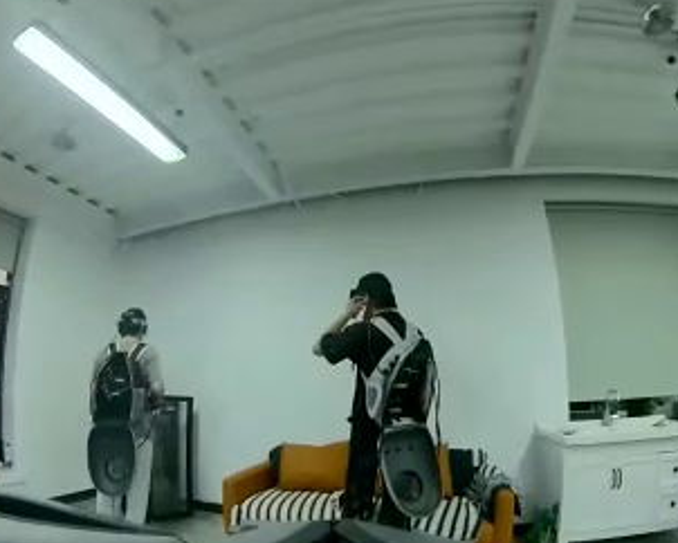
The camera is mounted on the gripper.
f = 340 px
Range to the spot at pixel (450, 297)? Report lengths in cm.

233.4 cm.

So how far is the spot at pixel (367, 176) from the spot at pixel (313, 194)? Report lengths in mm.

435 mm.

